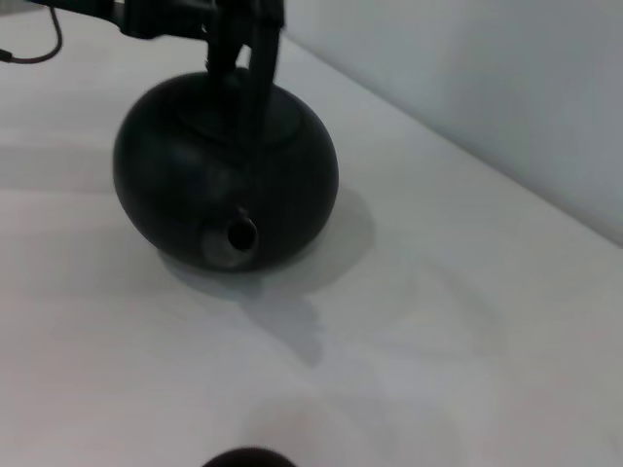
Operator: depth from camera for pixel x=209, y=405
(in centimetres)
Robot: roughly 28.0 cm
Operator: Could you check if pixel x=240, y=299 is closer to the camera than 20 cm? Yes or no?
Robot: no
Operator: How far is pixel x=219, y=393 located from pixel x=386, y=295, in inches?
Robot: roughly 4.4 in
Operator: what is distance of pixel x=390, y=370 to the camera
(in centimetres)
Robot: roughly 30.1 cm
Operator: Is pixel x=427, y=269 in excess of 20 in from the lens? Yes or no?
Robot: no
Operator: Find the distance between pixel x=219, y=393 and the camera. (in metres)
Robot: roughly 0.286 m
